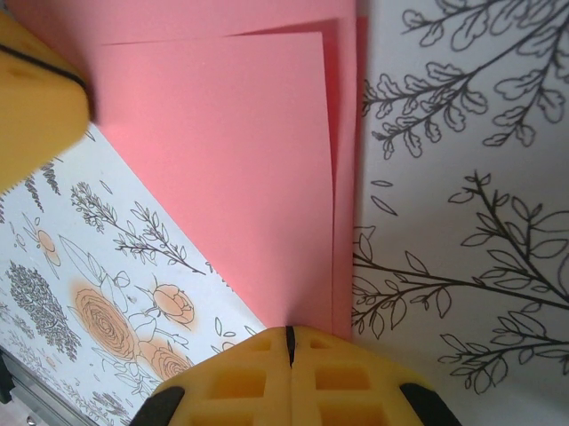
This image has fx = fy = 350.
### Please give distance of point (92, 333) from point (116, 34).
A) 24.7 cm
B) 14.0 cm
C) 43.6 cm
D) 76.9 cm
B) 14.0 cm

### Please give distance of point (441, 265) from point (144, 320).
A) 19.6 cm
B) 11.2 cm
B) 11.2 cm

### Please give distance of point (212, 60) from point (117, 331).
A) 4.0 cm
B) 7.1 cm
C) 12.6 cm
C) 12.6 cm

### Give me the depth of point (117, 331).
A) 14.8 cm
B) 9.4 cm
A) 14.8 cm

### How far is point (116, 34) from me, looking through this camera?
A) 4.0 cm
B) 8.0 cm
B) 8.0 cm

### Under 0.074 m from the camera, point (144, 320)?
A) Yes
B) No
B) No

